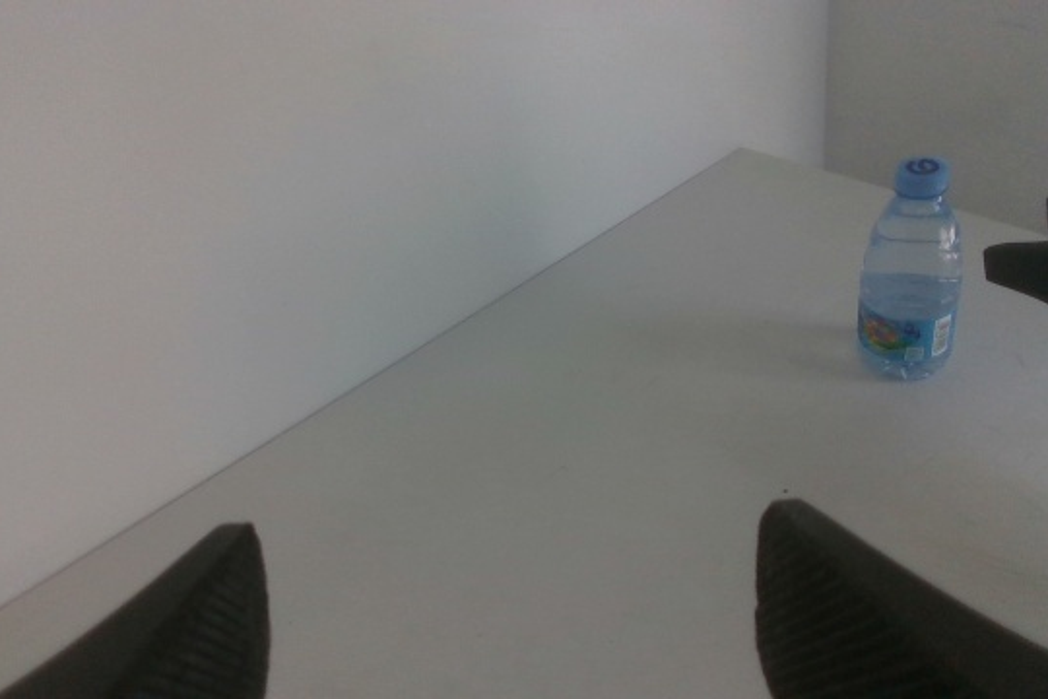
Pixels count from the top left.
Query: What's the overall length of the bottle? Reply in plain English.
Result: Approximately 15.7 cm.
